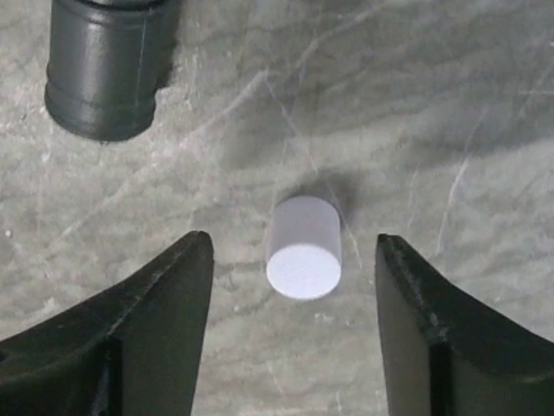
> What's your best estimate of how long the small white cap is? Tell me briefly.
I make the small white cap about 2.8 cm.
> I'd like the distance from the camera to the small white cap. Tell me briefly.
The camera is 16.5 cm from the small white cap.
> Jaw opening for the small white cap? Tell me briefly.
Maybe 1.9 cm.
